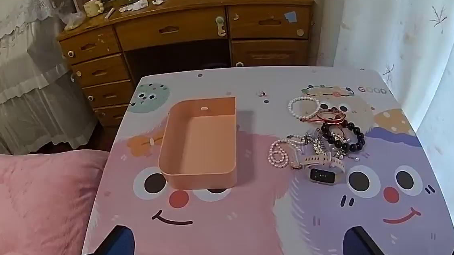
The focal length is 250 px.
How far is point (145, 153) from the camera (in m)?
0.467
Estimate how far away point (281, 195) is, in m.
0.392
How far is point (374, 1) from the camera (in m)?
0.486
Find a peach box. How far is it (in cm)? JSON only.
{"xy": [197, 156], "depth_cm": 45.0}
